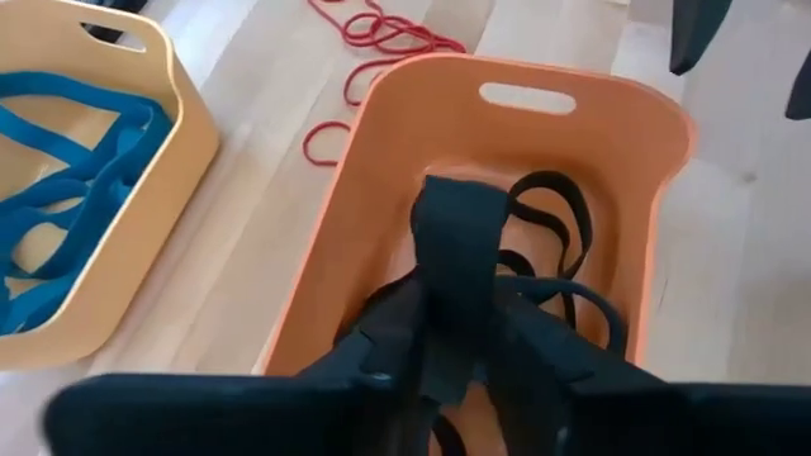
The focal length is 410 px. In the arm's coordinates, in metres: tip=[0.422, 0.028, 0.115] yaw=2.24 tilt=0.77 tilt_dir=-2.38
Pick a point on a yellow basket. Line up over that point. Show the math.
Yellow basket: at (48, 44)
Spot straight below the gripper: (447, 303)
Error right in the picture ≈ -0.246 m
Error up in the picture ≈ 0.188 m
Picture right, in the arm's axes = (cos(yaw), sin(yaw)) = (cos(2.24), sin(2.24)) = (-0.620, 0.784)
Picture up, in the arm's axes = (-sin(yaw), cos(yaw)) = (-0.784, -0.620)
Move = error right · picture right + error up · picture up = -0.246 · (-0.620, 0.784) + 0.188 · (-0.784, -0.620) = (0.005, -0.309) m
New position = tip + move = (0.422, 0.028) + (0.005, -0.309) = (0.427, -0.281) m
Distance to move = √(0.005² + (-0.309)²) = 0.309 m
Lined up before the move (within 0.02 m)? 0.309 ≥ 0.02, so no
